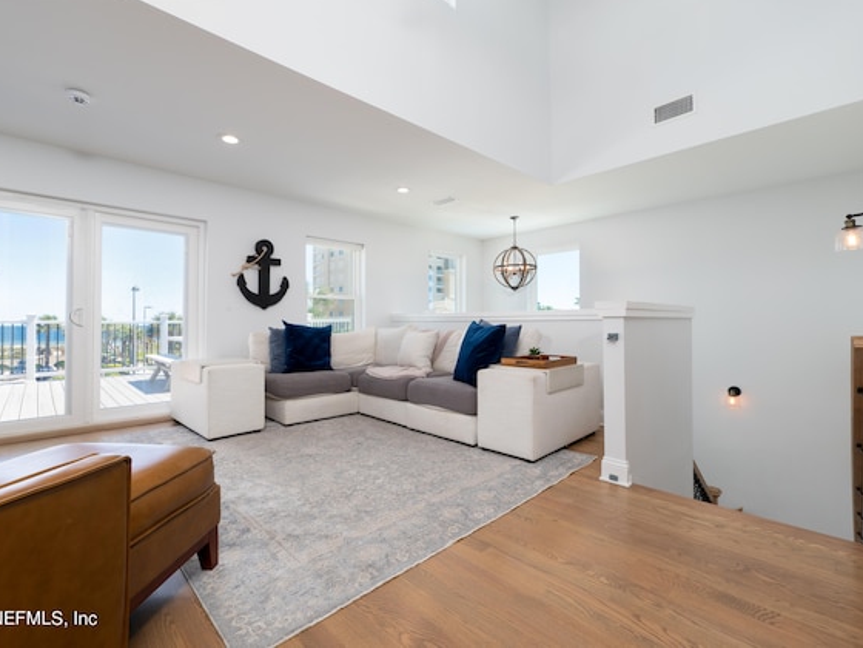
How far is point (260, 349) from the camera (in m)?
4.285
